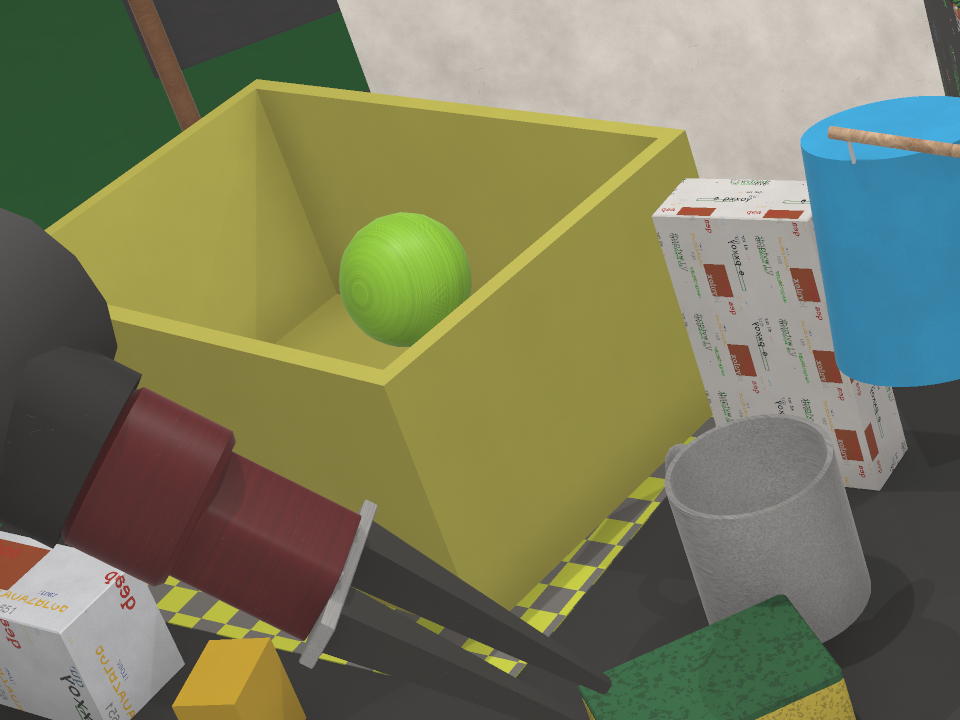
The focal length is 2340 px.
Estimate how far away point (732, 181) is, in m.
1.254
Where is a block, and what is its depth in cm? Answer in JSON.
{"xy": [238, 684], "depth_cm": 121.4}
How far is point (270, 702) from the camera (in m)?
1.235
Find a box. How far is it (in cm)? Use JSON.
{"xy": [770, 318], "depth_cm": 124.9}
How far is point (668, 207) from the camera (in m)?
1.251
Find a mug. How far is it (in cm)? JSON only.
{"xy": [778, 538], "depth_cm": 115.5}
